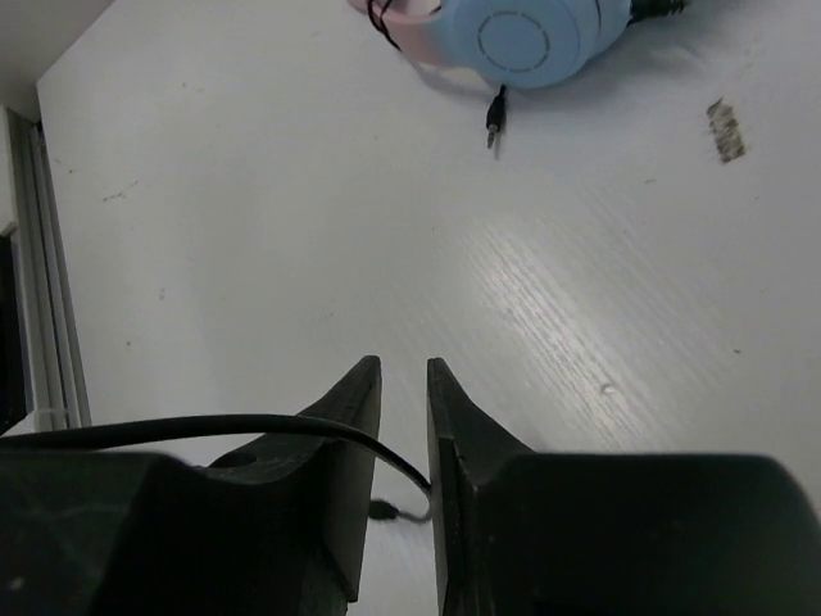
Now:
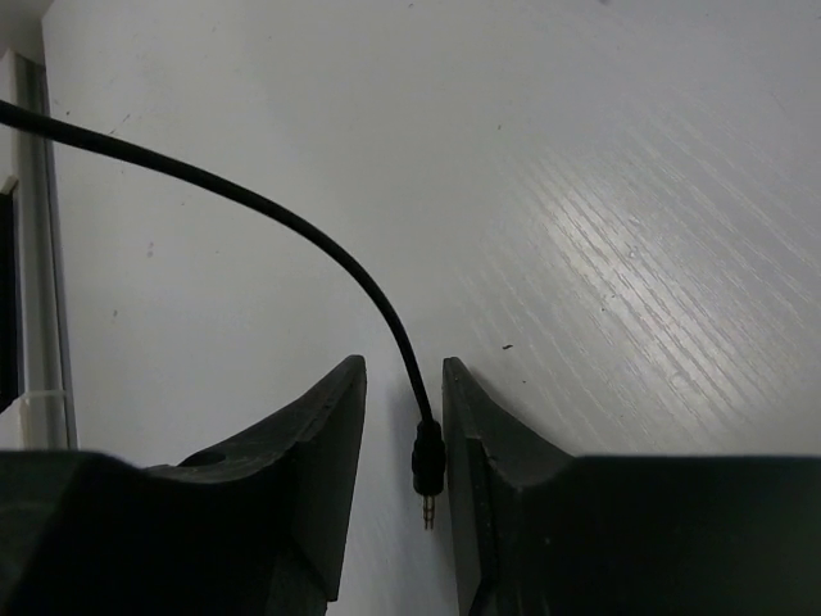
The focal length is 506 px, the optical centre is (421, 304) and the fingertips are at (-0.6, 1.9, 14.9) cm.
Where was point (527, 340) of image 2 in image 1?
[473, 363]
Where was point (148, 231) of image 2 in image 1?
[159, 277]
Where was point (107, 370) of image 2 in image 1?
[118, 390]
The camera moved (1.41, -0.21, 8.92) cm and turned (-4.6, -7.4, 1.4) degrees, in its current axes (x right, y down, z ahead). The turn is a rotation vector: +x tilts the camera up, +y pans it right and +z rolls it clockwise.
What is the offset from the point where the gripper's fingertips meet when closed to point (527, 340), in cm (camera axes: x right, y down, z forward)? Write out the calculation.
Same point in image 1: (473, 363)
Lens distortion: small
Corrected for the turn = (473, 363) rotated by (4.6, 7.4, -1.4) degrees = (541, 321)
Disparity in y = 321 − 340 = -19 px
Pixels from centre = 321 − 304 = 17 px
Depth = (focal length × move down − pixels from centre × move ahead) ÷ disparity = (506 × (-0.21) − 17 × 8.92) ÷ (-19) = (-106.26 − 151.64) ÷ (-19) = -257.9 ÷ (-19) = 13.6 cm
Right of the camera = (x − centre x) × depth ÷ focal length = (527 − 421) × 13.6 ÷ 506 = 2.8 cm
Down from the camera = (y − centre y) × depth ÷ focal length = (340 − 304) × 13.6 ÷ 506 = 1.0 cm
From the fingertips = (right, down, depth) − fingertips = (2.8, 1.0, 13.6) − (-0.6, 1.9, 14.9) = (3.4, -0.9, -1.3) cm
Would closing now pinch that exact spot? maybe
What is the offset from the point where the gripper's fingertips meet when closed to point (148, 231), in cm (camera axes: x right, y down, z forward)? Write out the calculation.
Same point in image 1: (159, 277)
Lens distortion: small
Corrected for the turn = (159, 277) rotated by (4.6, 7.4, -1.4) degrees = (235, 244)
Disparity in x = 235 − 148 = 87 px
Pixels from centre = 235 − 421 = -186 px
Depth = (focal length × move right − pixels from centre × move ahead) ÷ disparity = (506 × 1.41 − (-186) × 8.92) ÷ 87 = (713.46 − (-1659.12)) ÷ 87 = 2372.58 ÷ 87 = 27.3 cm
Right of the camera ≈ -15.0 cm
Down from the camera ≈ -4.0 cm
From the fingertips = (right, down, depth) − fingertips = (-15.0, -4.0, 27.3) − (-0.6, 1.9, 14.9) = (-14.4, -5.9, 12.4) cm
Would closing now pinch that exact spot? no
